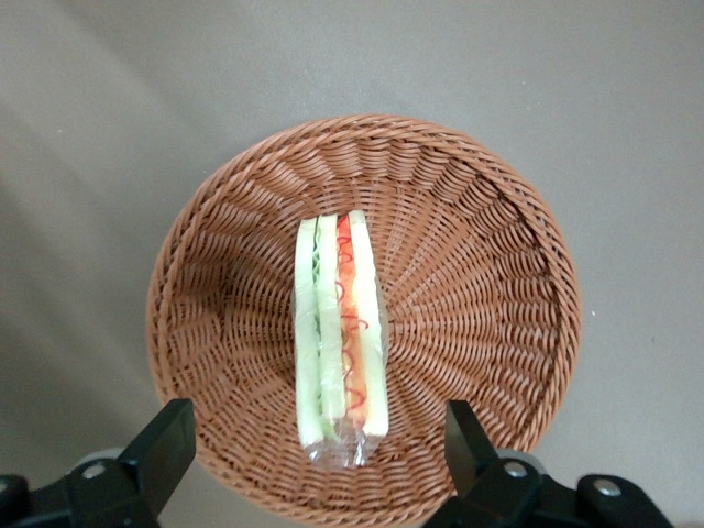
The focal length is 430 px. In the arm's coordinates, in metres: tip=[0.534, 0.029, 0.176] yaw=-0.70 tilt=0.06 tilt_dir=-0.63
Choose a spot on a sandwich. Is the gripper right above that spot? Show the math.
Sandwich: pixel (340, 342)
Where the gripper would land: (323, 341)
Gap right in the picture ≈ 0.009 m
Gap up in the picture ≈ -0.001 m
Picture right, in the arm's axes = (cos(yaw), sin(yaw)) = (cos(-0.70), sin(-0.70)) = (0.765, -0.644)
Picture up, in the arm's axes = (-sin(yaw), cos(yaw)) = (0.644, 0.765)
Move = gap right × picture right + gap up × picture up = 0.009 × (0.765, -0.644) + (-0.001) × (0.644, 0.765) = (0.006, -0.007) m
Goal = tip + move = (0.534, 0.029) + (0.006, -0.007) = (0.540, 0.022) m
Length of the move = √(0.006² + (-0.007)²) = 0.009 m
Lined up (within 0.02 m)? 0.009 < 0.02, so yes
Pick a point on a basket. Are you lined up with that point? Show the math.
Basket: pixel (485, 274)
Where the gripper would land: (323, 341)
Gap right in the picture ≈ 0.124 m
Gap up in the picture ≈ 0.021 m
Picture right, in the arm's axes = (cos(yaw), sin(yaw)) = (cos(-0.70), sin(-0.70)) = (0.765, -0.644)
Picture up, in the arm's axes = (-sin(yaw), cos(yaw)) = (0.644, 0.765)
Move = gap right × picture right + gap up × picture up = 0.124 × (0.765, -0.644) + 0.021 × (0.644, 0.765) = (0.108, -0.064) m
Goal = tip + move = (0.534, 0.029) + (0.108, -0.064) = (0.642, -0.035) m
Length of the move = √(0.108² + (-0.064)²) = 0.126 m
Lined up (within 0.02 m)? 0.126 ≥ 0.02, so no
